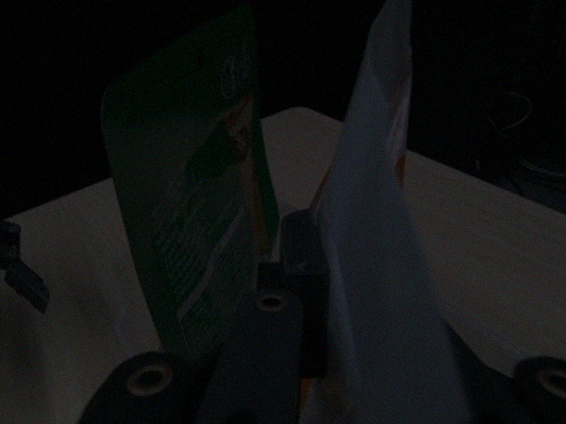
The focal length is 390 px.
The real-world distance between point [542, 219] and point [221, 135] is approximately 14.2 in.
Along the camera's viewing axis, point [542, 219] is 15.1 in out.
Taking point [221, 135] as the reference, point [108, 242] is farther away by 10.2 in.
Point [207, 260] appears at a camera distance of 6.6 in.
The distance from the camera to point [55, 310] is 13.8 in.
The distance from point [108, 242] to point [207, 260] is 11.8 in.
